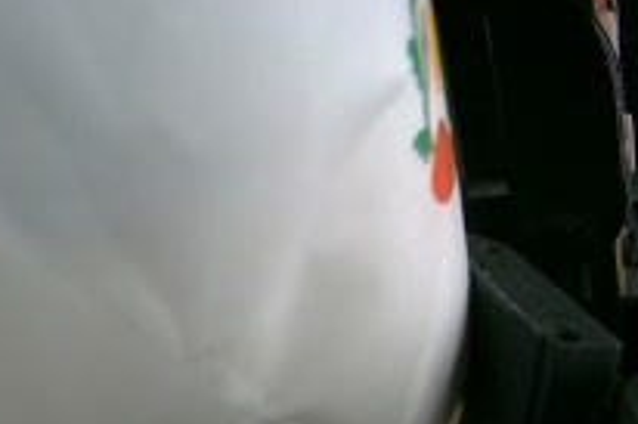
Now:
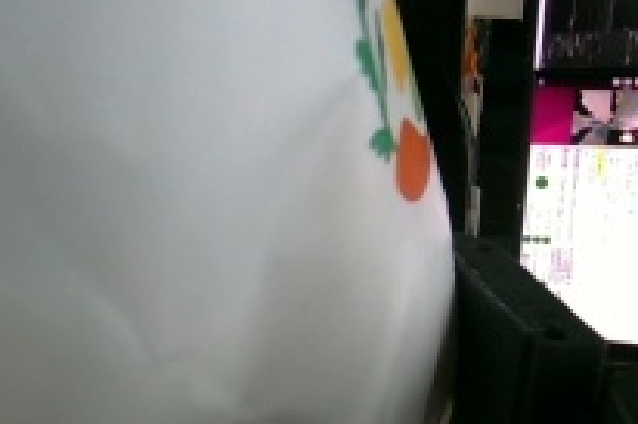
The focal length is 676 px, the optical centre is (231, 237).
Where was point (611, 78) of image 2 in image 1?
out of view
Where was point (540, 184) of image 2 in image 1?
out of view
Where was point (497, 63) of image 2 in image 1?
out of view
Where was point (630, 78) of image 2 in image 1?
out of view
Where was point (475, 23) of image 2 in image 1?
out of view
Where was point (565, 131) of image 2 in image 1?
out of view
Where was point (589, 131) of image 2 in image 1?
out of view
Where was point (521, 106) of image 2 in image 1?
out of view
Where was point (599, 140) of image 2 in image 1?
out of view
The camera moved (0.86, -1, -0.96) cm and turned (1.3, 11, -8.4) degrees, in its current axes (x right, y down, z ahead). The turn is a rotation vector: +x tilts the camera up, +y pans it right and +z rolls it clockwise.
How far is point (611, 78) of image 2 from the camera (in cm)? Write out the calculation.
In image 1: out of view, so can't triangulate
Depth by eye: about 255.4 cm
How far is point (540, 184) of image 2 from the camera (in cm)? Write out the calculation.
In image 1: out of view, so can't triangulate
Depth by eye: about 268.7 cm
